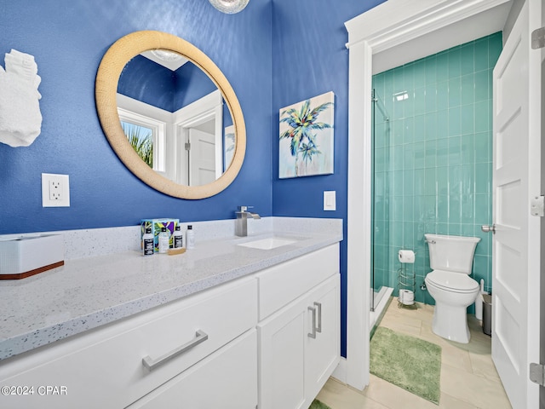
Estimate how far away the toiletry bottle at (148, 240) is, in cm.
94.9
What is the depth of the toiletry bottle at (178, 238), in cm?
103.2
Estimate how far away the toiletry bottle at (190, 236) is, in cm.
110.7
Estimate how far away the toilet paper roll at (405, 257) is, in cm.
235.5
